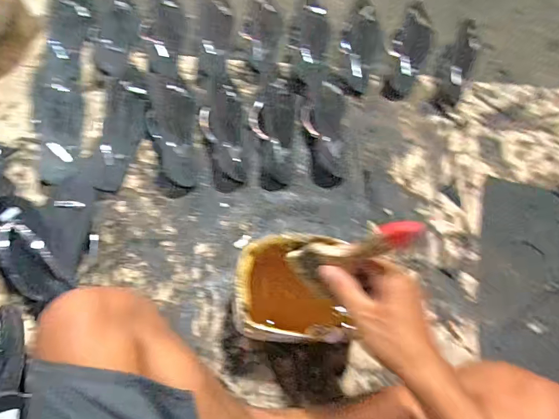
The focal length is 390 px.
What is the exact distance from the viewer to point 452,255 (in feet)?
2.24

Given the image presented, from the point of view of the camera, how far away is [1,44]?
761mm

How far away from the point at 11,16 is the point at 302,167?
661mm

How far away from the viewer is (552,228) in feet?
2.36

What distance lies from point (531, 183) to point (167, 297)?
661 millimetres

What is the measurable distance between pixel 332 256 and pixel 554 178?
1.798 feet

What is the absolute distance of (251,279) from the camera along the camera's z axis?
0.52 metres

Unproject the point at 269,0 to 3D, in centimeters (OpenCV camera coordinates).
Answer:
(-2.3, -45.7, 86.0)

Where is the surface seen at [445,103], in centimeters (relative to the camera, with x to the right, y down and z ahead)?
(33.4, -21.3, 81.6)

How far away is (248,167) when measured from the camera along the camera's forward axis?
0.70 metres

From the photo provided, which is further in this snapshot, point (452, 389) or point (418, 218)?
point (418, 218)

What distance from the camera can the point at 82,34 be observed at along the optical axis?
801mm

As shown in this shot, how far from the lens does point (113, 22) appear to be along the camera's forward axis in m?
0.82

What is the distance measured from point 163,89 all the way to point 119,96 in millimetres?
80

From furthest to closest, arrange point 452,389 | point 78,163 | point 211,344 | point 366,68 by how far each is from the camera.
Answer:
point 366,68
point 78,163
point 211,344
point 452,389

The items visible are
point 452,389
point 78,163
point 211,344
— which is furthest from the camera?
point 78,163

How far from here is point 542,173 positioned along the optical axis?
0.74m

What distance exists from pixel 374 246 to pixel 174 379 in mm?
250

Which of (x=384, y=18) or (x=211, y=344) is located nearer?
(x=211, y=344)

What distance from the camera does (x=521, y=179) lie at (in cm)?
73.6

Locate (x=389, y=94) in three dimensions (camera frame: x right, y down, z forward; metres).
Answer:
(0.226, -0.237, 0.828)

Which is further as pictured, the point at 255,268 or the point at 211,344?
the point at 211,344

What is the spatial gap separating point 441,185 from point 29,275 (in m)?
0.70
